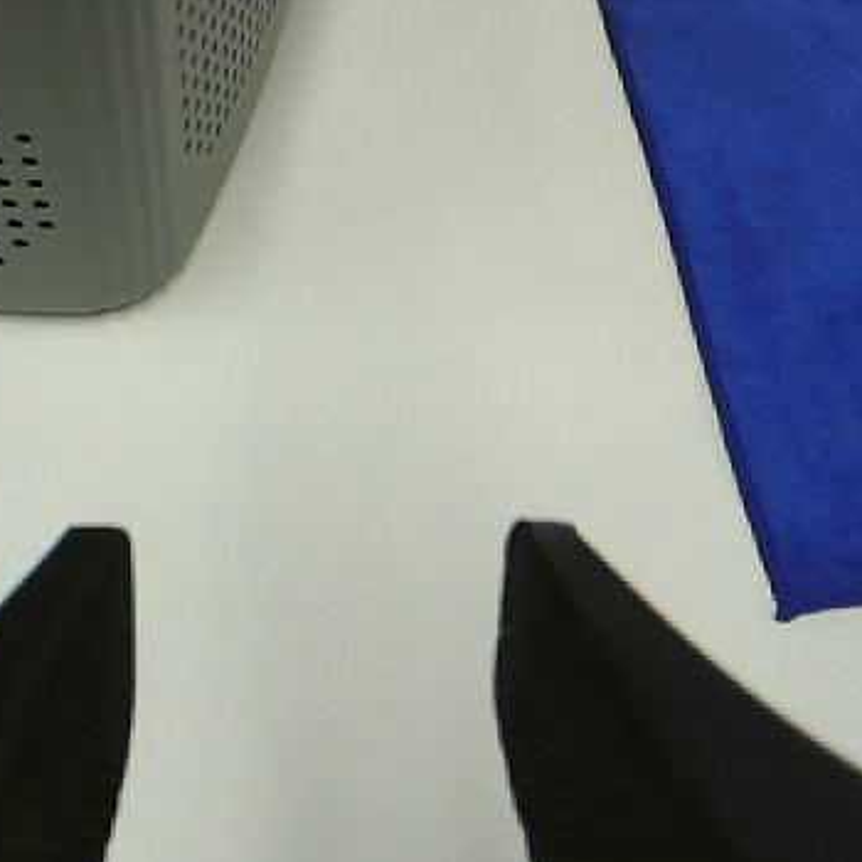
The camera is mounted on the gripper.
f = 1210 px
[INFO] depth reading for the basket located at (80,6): 33.7cm
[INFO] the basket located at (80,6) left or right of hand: left
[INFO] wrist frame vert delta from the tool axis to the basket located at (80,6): up by 2.7cm
